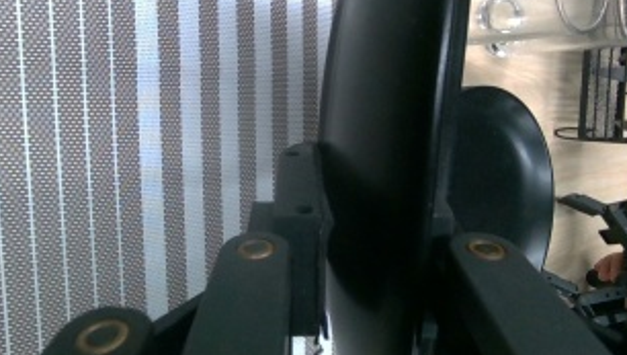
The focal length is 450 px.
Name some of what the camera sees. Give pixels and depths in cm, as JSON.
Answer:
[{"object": "plate", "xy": [388, 91], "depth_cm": 7.7}]

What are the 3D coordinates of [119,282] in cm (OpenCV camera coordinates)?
(-10.1, 5.4, 23.1)

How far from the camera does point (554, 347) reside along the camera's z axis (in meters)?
0.054

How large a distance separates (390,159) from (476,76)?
13.36 inches

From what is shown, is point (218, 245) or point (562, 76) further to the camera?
point (562, 76)

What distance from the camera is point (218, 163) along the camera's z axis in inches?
9.84

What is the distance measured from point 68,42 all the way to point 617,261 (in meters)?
0.558

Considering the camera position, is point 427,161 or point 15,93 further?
point 15,93

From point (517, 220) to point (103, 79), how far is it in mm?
356

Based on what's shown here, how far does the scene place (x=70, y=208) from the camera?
21.2 centimetres

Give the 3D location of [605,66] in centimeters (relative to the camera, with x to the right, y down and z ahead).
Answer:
(29.0, -11.0, 44.2)

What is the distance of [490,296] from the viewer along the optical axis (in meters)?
0.063

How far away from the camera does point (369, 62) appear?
0.081 meters

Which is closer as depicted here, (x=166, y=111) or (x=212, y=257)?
(x=166, y=111)

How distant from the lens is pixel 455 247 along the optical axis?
75 mm

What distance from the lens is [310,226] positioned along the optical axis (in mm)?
80

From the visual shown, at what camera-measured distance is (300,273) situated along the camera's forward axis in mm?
82

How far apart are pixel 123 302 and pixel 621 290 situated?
0.459m
